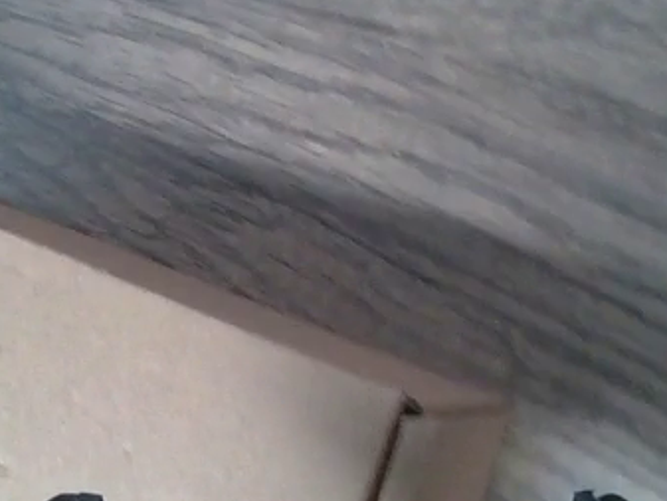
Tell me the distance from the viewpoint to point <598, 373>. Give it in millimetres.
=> 156 mm
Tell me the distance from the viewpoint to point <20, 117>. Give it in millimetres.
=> 247 mm
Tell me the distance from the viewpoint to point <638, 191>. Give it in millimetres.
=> 158 mm
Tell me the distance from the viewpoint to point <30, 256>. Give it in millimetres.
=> 161 mm
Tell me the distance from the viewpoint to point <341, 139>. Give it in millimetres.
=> 192 mm
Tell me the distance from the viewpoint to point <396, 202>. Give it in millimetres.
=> 182 mm
